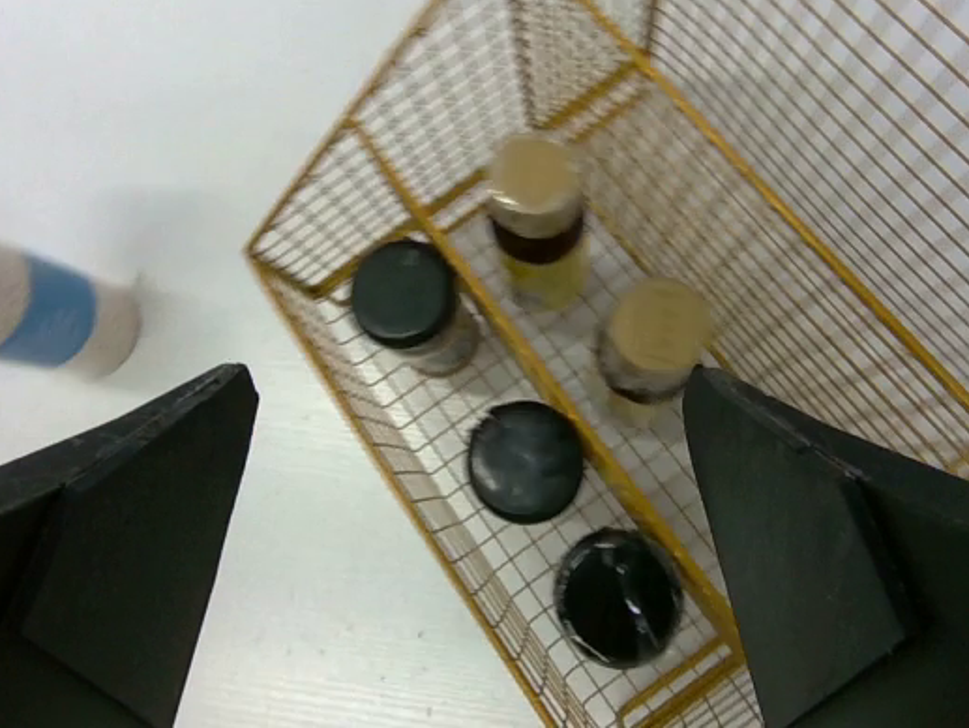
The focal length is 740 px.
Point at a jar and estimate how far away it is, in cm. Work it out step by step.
Location: (405, 301)
Endpoints: (365, 335), (458, 289)
Size in the image = sqrt((458 - 365)^2 + (335 - 289)^2) = 104 px
Actual size: about 3.7 cm
Distance from the camera = focal length * actual size / size in the image = 740 * 3.7 / 104 = 26.3 cm
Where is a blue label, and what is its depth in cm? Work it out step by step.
Location: (55, 325)
Endpoints: (33, 363), (69, 270)
Size in the image = sqrt((69 - 33)^2 + (363 - 270)^2) = 100 px
Actual size: about 5.1 cm
Distance from the camera = focal length * actual size / size in the image = 740 * 5.1 / 100 = 37.7 cm
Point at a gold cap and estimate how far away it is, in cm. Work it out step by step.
Location: (535, 184)
Endpoints: (535, 136), (535, 237)
Size in the image = 237 - 136 = 101 px
Actual size: about 3.2 cm
Distance from the camera = focal length * actual size / size in the image = 740 * 3.2 / 101 = 23.4 cm
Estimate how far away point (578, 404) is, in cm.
38.4
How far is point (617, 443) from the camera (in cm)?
37.6
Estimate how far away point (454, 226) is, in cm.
41.8
